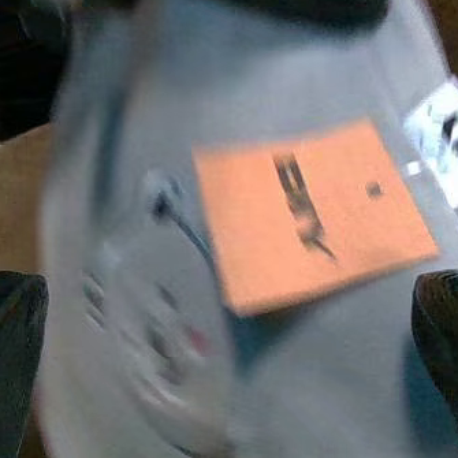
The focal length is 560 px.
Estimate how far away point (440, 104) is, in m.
0.14
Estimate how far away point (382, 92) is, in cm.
15.3
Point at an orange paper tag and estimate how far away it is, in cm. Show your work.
Pixel: (315, 213)
Endpoints: (212, 236), (408, 191)
Apparent span = √((408 − 212)² + (236 − 191)²) = 201 px
Actual span ≈ 4.8 cm
Depth = focal length × actual span / apparent span = 560 × 4.8 / 201 = 13.4 cm
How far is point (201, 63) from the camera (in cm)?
17.3
